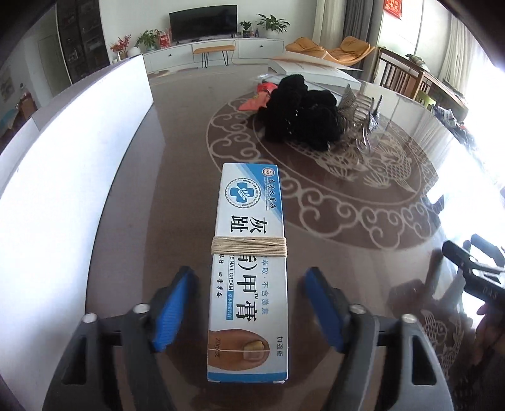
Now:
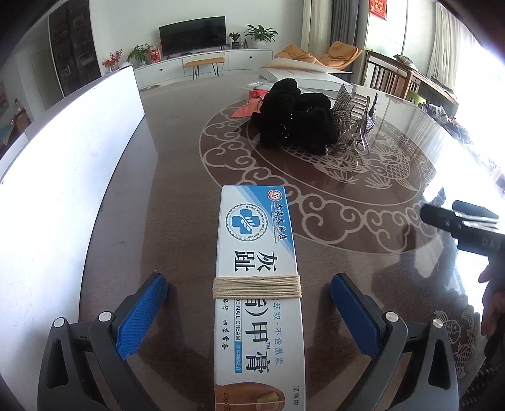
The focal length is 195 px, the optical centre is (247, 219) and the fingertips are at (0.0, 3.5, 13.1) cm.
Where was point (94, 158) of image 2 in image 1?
[104, 145]
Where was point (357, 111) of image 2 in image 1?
[362, 110]
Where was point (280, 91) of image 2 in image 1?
[288, 87]
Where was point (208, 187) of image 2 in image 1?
[213, 177]
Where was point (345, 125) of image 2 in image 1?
[348, 123]
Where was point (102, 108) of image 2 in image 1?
[114, 96]
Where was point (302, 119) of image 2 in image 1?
[306, 116]
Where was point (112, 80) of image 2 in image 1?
[123, 69]
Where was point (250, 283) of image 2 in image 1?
[243, 242]
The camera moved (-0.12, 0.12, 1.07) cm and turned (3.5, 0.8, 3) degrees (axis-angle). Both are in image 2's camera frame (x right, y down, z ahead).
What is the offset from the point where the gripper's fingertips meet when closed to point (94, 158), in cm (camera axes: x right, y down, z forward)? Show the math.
In image 1: (104, 145)
Lens distortion: too large to triangulate
Depth ≈ 14.1 cm
Right of the camera ≈ -15.2 cm
Down from the camera ≈ -6.0 cm
Offset = (right, down, depth) - fingertips = (-15.2, -6.0, 14.1) - (0.0, 3.5, 13.1) = (-15.2, -9.5, 1.0) cm
Between the fingers? no
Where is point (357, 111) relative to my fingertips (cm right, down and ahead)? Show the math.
In image 1: (362, 110)
Lens distortion: too large to triangulate
Depth ≈ 15.7 cm
Right of the camera ≈ 11.5 cm
Down from the camera ≈ -11.4 cm
Offset = (right, down, depth) - fingertips = (11.5, -11.4, 15.7) - (0.0, 3.5, 13.1) = (11.5, -14.9, 2.6) cm
Between the fingers? no
